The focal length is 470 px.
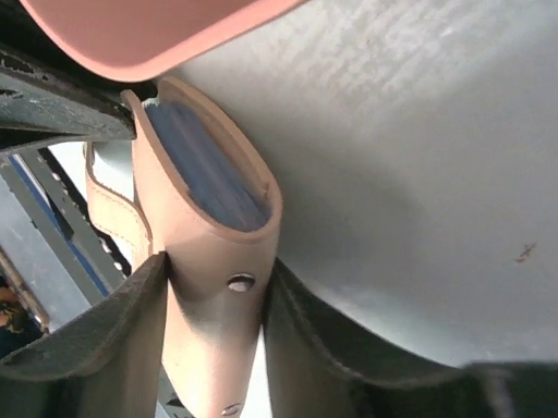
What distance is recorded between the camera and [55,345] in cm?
7.4

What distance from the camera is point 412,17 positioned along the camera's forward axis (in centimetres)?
8.6

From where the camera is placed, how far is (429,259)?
0.112 m

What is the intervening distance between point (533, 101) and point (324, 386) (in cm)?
5.6

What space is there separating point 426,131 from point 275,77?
0.039 meters

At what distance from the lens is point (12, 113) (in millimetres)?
144

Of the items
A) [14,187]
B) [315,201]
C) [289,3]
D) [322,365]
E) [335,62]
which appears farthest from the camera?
[14,187]

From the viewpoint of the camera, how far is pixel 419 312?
12.4cm

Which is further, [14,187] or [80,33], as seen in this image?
[14,187]

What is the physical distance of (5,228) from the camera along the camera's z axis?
48.9 centimetres

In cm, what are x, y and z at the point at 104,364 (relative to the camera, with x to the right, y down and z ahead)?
(-2.5, 2.3, 6.5)

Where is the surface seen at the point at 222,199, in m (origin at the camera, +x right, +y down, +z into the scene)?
(-0.015, -0.002, 0.119)

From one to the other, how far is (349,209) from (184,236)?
4.3 centimetres

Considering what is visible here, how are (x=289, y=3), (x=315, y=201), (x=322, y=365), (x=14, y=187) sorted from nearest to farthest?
(x=289, y=3) → (x=322, y=365) → (x=315, y=201) → (x=14, y=187)

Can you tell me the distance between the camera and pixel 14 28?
131 mm

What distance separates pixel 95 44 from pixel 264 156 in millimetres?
61

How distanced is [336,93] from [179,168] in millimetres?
46

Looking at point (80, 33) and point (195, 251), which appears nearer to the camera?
point (80, 33)

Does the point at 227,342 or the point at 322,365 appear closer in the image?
the point at 322,365

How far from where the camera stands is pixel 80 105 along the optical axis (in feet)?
0.433

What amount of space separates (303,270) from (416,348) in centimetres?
3.9

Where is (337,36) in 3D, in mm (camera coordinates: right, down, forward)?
(11, -35, 98)

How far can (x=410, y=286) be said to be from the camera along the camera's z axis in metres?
0.121
